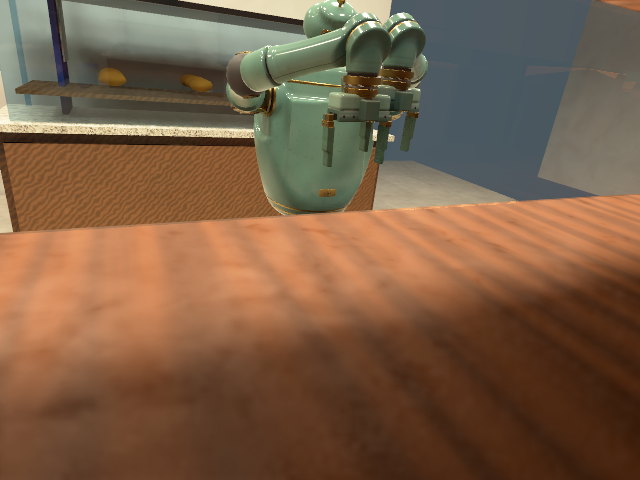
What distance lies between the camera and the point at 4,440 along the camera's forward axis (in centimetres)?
16.8

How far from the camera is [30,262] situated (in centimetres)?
30.2

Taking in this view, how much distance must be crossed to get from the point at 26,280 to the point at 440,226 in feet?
1.273

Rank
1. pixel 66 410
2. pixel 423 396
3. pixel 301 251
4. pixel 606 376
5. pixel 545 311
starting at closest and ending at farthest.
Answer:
pixel 66 410, pixel 423 396, pixel 606 376, pixel 545 311, pixel 301 251

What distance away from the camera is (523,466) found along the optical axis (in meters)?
0.181

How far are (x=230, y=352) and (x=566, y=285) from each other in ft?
0.962

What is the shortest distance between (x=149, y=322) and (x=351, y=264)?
0.554 feet

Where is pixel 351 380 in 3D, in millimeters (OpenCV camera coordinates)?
(17, 75, 221)

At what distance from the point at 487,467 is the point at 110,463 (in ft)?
0.515

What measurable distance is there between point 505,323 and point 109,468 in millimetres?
251

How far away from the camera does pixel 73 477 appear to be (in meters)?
0.157

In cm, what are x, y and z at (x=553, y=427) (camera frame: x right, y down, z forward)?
(11.6, 9.3, 20.4)

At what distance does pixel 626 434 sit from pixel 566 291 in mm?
161

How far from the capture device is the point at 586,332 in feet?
0.949

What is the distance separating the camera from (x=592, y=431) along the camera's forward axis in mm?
204

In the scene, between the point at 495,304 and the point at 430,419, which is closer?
the point at 430,419

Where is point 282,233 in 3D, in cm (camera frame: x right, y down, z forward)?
(-3.7, -0.6, 40.2)

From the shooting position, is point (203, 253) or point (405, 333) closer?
point (405, 333)

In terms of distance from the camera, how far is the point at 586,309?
32.0cm

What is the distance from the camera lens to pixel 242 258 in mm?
343

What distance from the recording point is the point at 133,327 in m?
0.244

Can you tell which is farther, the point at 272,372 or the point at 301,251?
the point at 301,251

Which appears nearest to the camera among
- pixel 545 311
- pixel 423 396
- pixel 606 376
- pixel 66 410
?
pixel 66 410
